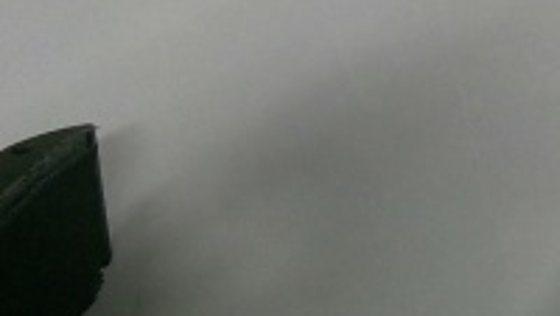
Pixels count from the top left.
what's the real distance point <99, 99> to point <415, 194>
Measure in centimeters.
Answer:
Straight line: 5.5 centimetres.
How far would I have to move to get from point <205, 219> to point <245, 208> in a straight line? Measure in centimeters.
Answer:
It comes to 0.7 centimetres.
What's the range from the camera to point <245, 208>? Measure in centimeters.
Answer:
I'd say 11.2 centimetres.
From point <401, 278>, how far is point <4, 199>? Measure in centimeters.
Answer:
I'd say 5.8 centimetres.
